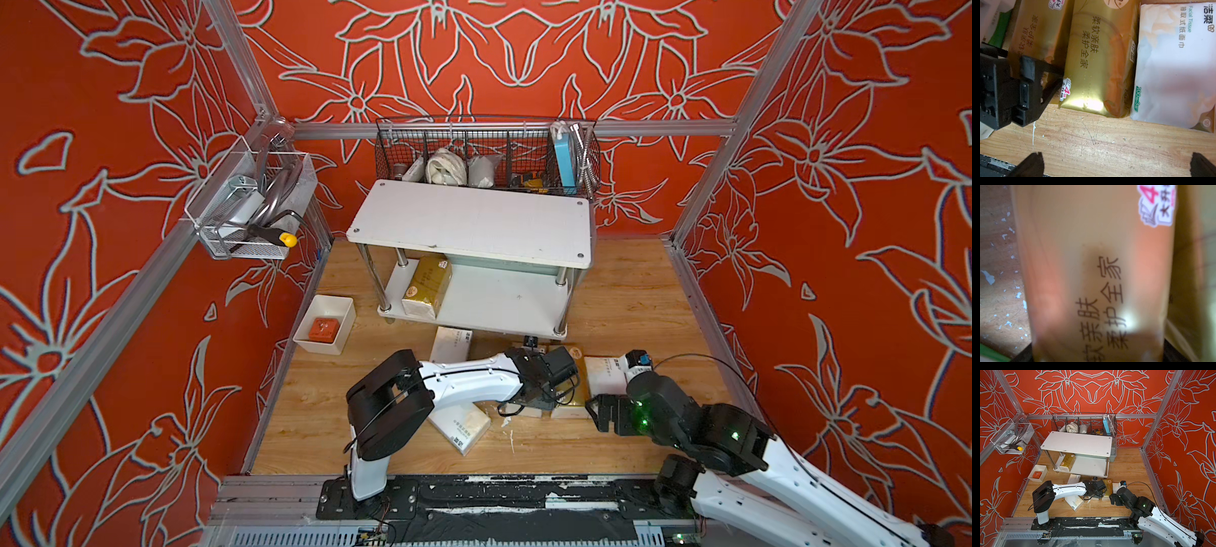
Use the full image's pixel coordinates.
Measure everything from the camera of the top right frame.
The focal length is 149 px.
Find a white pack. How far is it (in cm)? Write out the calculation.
Pixel: (1177, 62)
Edge pixels: (1172, 125), (1184, 3)
Apparent size = sqrt((1184 - 1172)^2 + (125 - 3)^2) = 123 px
Real size: about 12.9 cm
Depth = focal length * real size / apparent size = 149 * 12.9 / 123 = 15.6 cm
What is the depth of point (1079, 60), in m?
0.174
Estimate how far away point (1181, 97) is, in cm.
15.7
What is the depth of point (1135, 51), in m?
0.188
